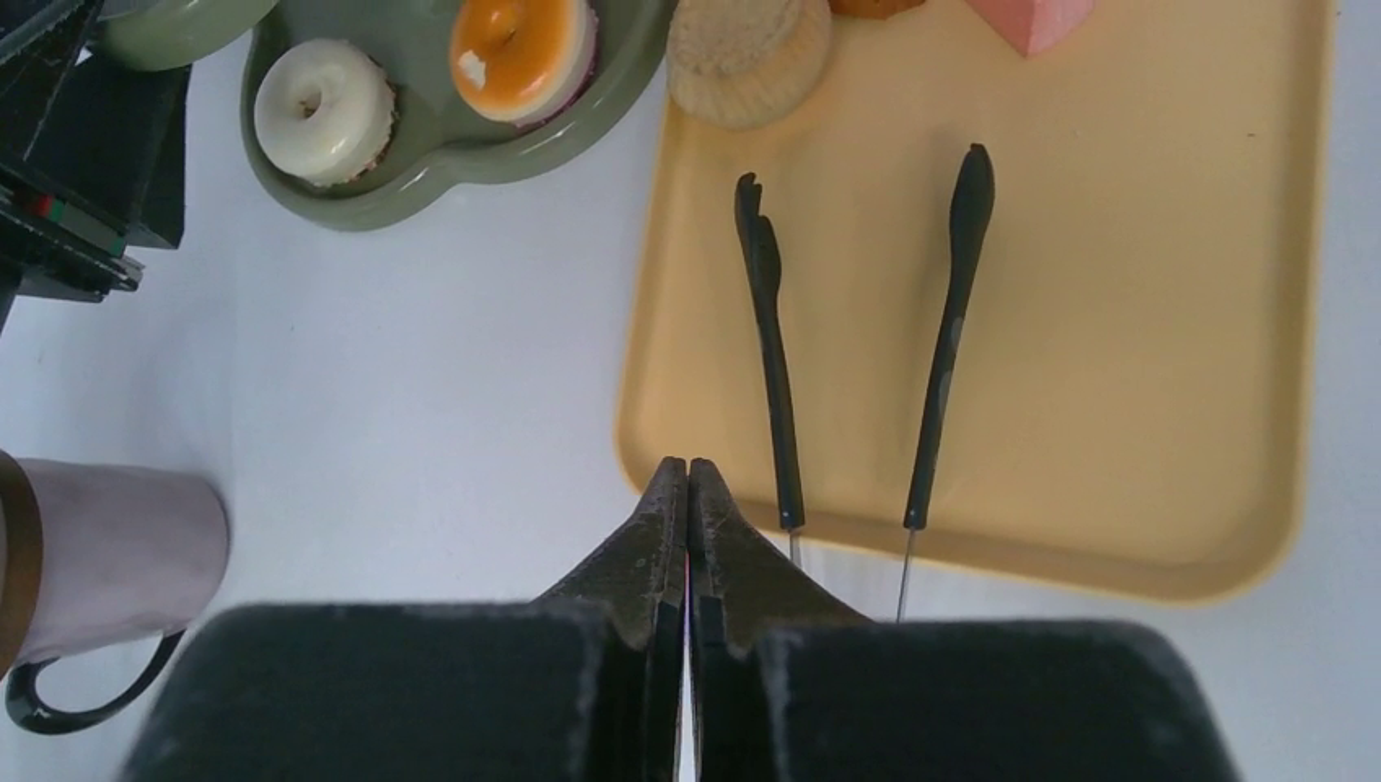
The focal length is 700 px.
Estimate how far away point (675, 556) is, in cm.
9.3
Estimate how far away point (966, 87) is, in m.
0.259
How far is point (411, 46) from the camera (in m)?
0.343
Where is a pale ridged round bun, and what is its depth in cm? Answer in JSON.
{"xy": [749, 56], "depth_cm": 24.9}
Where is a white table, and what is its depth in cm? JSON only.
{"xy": [422, 375], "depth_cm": 32.7}
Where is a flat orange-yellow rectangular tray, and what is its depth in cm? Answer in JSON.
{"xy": [1140, 325], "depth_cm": 22.8}
